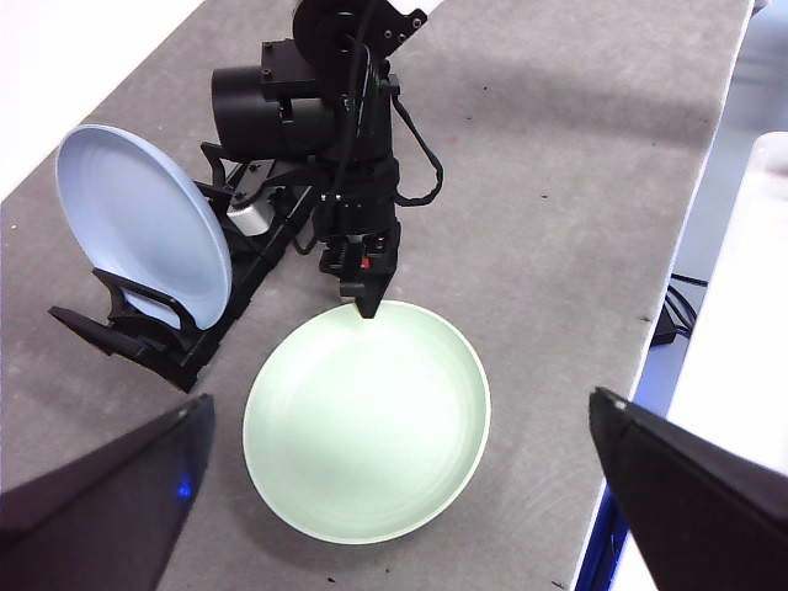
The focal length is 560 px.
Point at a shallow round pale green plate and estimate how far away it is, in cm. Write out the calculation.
Position in the image: (367, 418)
Edges: (244, 422), (488, 422)
Apparent size = 488 − 244 = 244 px
True size ≈ 20.0 cm
Distance = focal length × true size ÷ apparent size = 560 × 20.0 ÷ 244 = 45.9 cm
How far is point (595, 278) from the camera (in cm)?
49.6
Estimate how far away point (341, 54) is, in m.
0.339
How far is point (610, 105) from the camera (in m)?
0.603
